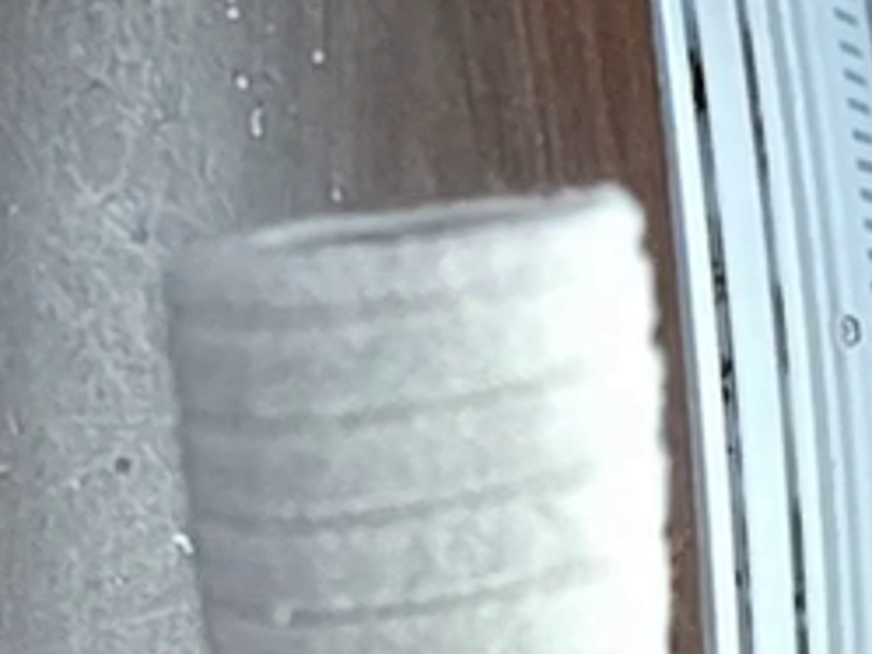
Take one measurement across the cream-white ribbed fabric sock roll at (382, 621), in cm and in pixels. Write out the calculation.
Real size ≈ 2.8 cm
Edge pixels: (211, 640), (667, 590)
Size in the image = √((667 - 211)² + (640 - 590)²) = 459 px
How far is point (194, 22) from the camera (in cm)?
23.3
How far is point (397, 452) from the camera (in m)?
0.06
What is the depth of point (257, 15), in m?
0.24
